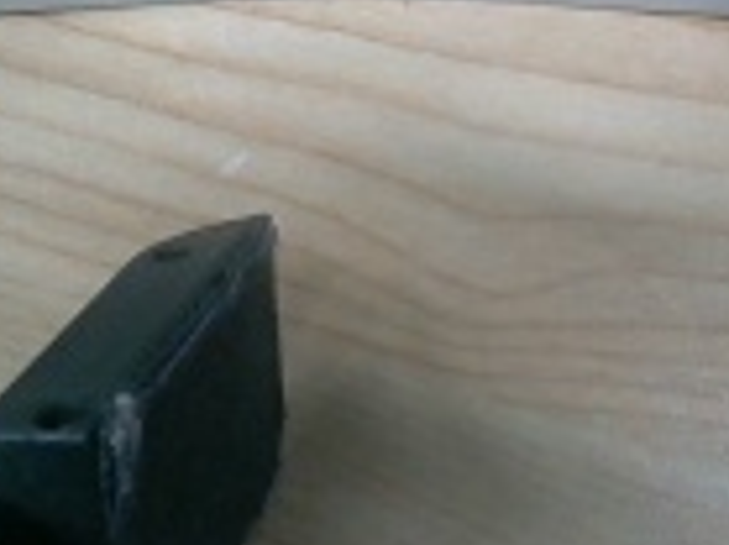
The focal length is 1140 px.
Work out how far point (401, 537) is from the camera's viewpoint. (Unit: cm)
10.7 centimeters.
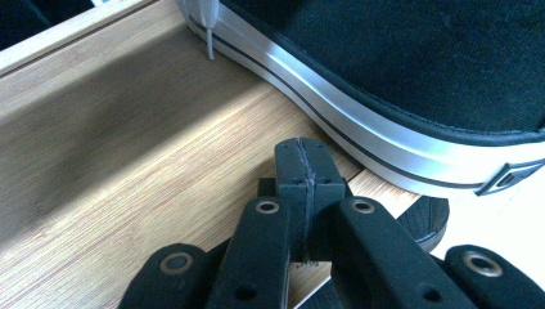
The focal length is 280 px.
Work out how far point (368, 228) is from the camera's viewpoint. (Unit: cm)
6.4 centimeters.
